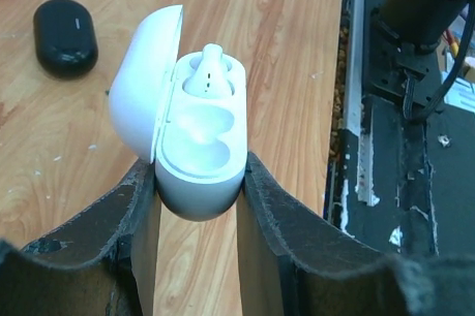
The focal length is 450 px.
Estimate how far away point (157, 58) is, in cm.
11.7
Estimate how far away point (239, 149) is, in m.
0.119
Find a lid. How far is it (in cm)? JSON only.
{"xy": [141, 83], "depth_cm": 11.1}
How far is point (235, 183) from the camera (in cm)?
11.4
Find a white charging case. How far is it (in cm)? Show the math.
Pixel: (180, 129)
Opposite edges: (135, 33), (239, 187)
Span in pixels = sqrt((239 - 135)^2 + (187 - 33)^2) = 186 px
Physical span: about 5.1 cm
Depth = focal length * physical span / span in pixels = 450 * 5.1 / 186 = 12.3 cm
